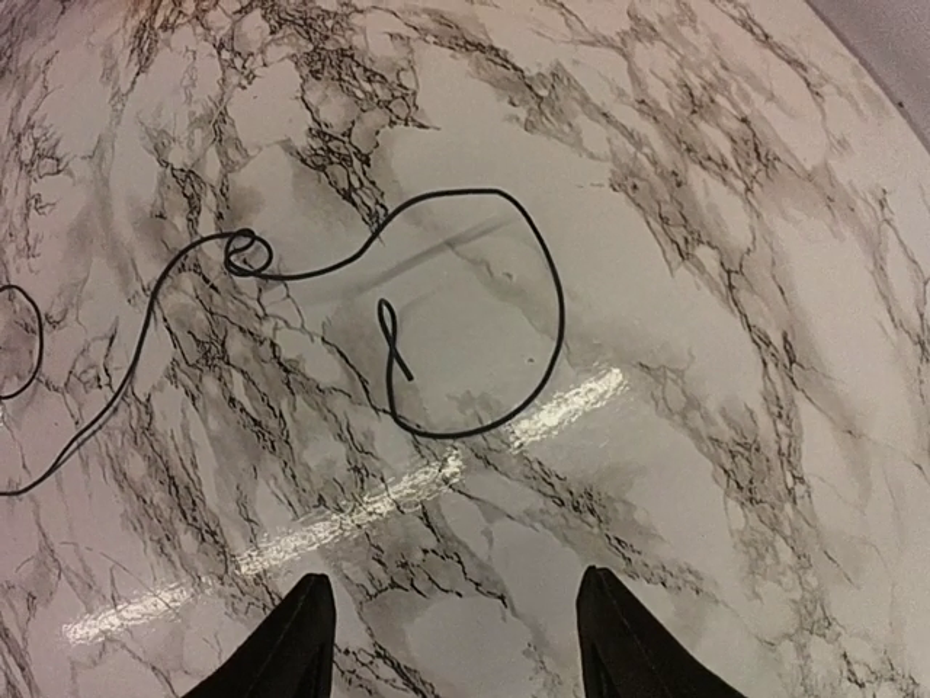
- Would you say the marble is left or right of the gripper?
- The answer is right.
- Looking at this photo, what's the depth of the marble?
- It's about 6.8 inches away.
